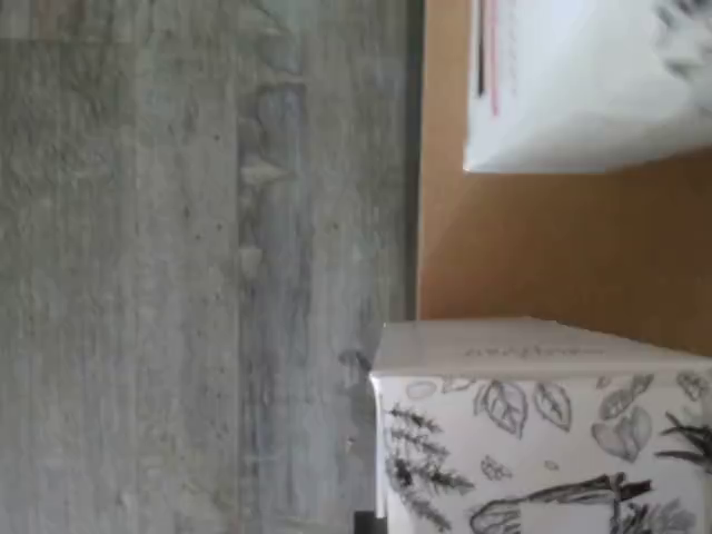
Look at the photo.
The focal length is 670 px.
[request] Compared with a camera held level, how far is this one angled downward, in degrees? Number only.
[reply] 88
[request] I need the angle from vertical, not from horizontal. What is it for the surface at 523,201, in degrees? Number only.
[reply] 90
